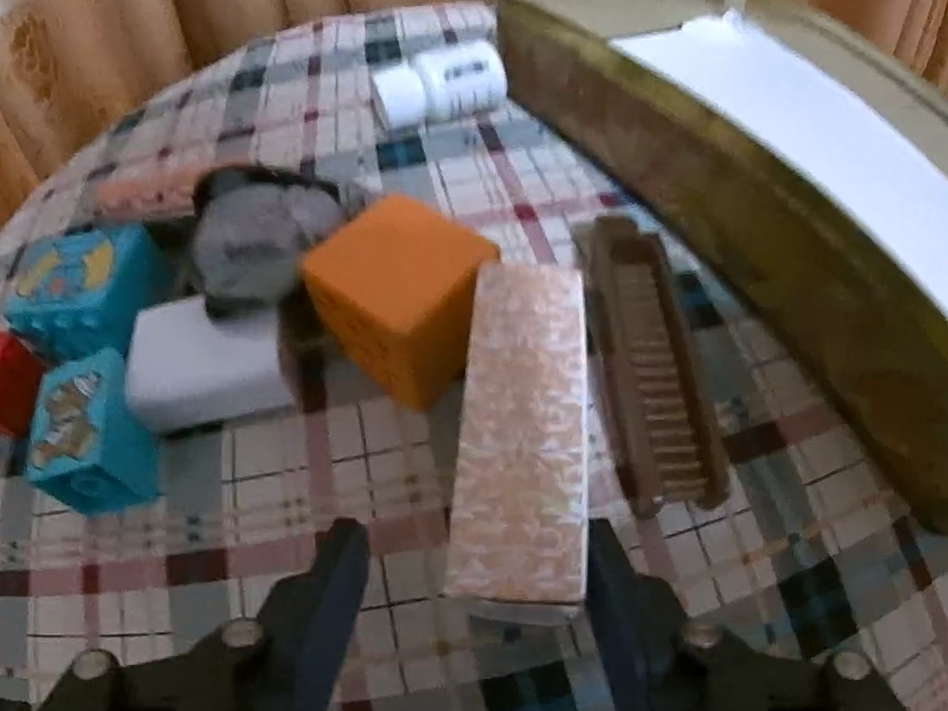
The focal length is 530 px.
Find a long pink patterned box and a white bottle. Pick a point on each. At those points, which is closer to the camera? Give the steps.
Long pink patterned box: at (524, 439), depth: about 10.1 cm
White bottle: at (451, 85), depth: about 19.7 cm
Compare the depths: 10.1 < 19.7
Answer: long pink patterned box
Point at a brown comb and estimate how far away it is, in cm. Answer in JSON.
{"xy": [658, 361], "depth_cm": 14.1}
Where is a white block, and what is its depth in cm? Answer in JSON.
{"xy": [200, 361], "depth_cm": 13.7}
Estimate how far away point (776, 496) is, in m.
0.132
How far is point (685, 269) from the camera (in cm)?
17.5
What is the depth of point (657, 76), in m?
0.141
